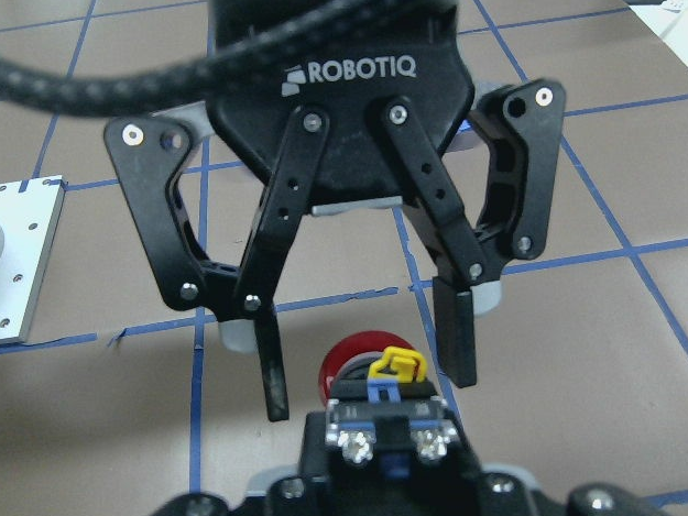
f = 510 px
### Which lies at the greater depth: pixel (451, 241) or pixel (123, 377)?
pixel (123, 377)

### Is pixel (377, 486) nearer the camera than pixel (610, 309), or is it the reverse?
pixel (377, 486)

### I'd like to know how much farther pixel (380, 270) is than pixel (619, 355) from where the camera is.
about 8.1 centimeters

### How far from the camera would you say pixel (35, 393) is?
about 51.1 centimeters

### Taking depth into account, what's the distance between pixel (610, 309) and pixel (123, 377)?
about 49.6 centimeters

### If you measured straight from pixel (619, 355) to pixel (377, 486) with a ruler, what would you get?
about 45.4 centimeters

### If you stretched a string from pixel (451, 241) straight to pixel (35, 393), how long would it be?
about 50.7 centimeters

